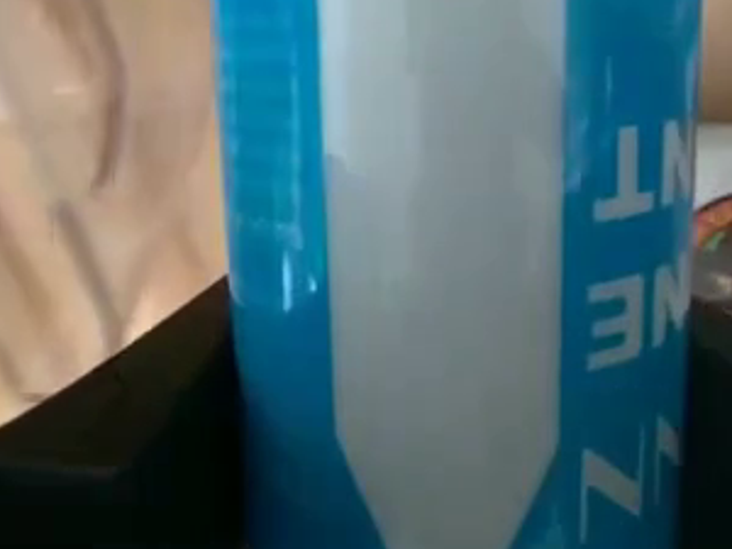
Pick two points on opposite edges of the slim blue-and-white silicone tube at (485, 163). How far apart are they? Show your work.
Physical size ≈ 4.1 cm
Edge pixels: (228, 163), (689, 163)
Size in pixels = 689 − 228 = 461 px
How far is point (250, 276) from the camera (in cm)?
7.3
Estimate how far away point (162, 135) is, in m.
0.250
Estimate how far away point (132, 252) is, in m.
0.280
